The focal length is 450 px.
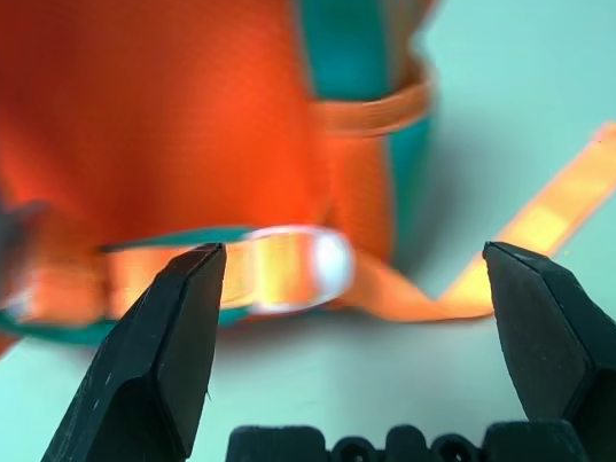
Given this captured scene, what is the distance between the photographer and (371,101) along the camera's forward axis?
0.163 m

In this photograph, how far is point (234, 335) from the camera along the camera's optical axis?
0.816ft

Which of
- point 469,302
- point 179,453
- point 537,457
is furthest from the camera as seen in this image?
point 469,302

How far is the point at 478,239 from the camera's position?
0.250m

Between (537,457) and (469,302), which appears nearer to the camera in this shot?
(537,457)

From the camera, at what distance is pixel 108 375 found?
0.076 metres

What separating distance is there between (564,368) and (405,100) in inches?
4.39

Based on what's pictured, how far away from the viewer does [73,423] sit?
0.069 meters

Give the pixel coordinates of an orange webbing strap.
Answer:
(555,205)

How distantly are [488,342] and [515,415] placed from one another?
0.115ft

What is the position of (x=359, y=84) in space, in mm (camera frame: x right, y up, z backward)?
(19, 53, -162)

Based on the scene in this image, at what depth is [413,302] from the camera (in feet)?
0.702

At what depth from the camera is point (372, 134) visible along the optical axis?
0.166 metres

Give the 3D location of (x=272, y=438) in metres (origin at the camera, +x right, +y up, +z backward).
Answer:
(-0.005, -0.028, -0.061)

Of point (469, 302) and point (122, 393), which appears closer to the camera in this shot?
point (122, 393)

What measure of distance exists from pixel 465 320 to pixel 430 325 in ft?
0.057

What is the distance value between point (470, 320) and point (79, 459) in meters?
0.200

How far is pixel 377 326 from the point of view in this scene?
0.235 m
